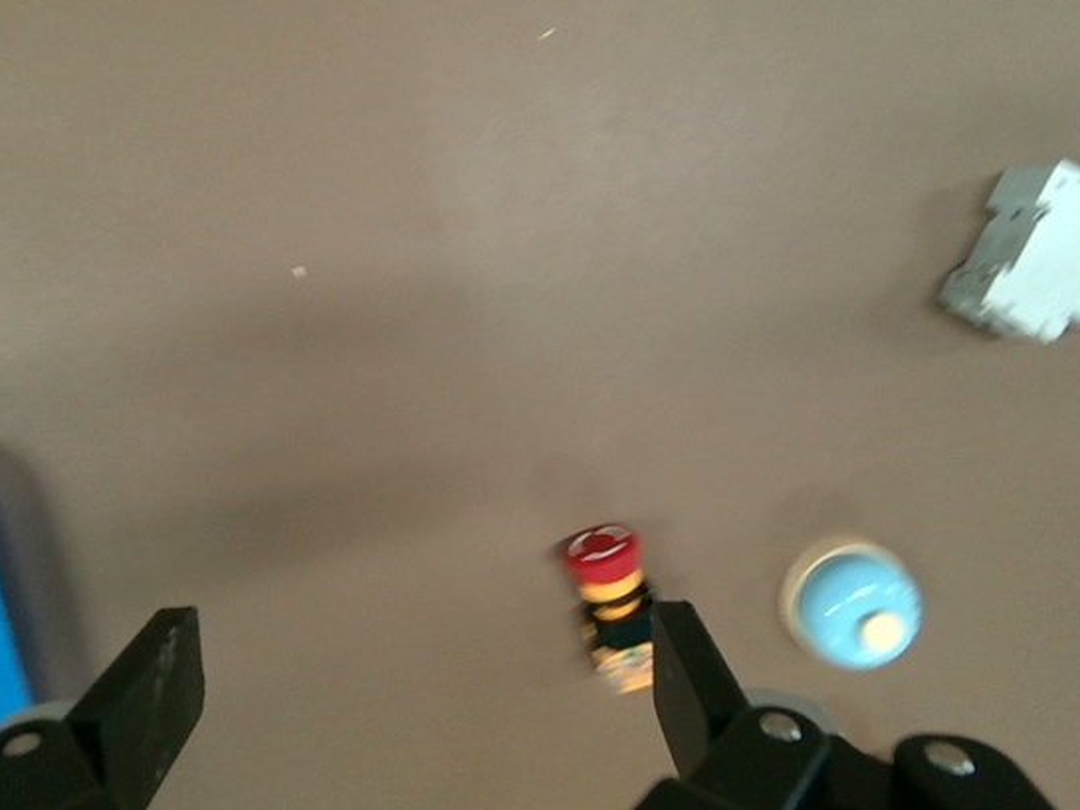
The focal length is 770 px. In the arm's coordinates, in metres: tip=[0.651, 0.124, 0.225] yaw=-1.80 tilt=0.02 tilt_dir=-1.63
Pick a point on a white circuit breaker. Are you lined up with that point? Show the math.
White circuit breaker: at (1035, 274)
Where the gripper would land: (442, 404)
Offset right in the image: about 0.284 m
Offset up in the image: about 0.063 m
Image right, in the arm's axes = (cos(yaw), sin(yaw)) = (cos(-1.80), sin(-1.80)) = (-0.227, -0.974)
Image up, in the arm's axes = (-sin(yaw), cos(yaw)) = (0.974, -0.227)
Move = offset right * image right + offset up * image up = 0.284 * (-0.227, -0.974) + 0.063 * (0.974, -0.227) = (-0.003, -0.291) m
Target = tip + move = (0.651, 0.124) + (-0.003, -0.291) = (0.648, -0.167) m
Distance to move = sqrt((-0.003)^2 + (-0.291)^2) = 0.291 m
Lined up (within 0.02 m)? 0.291 >= 0.02, so no
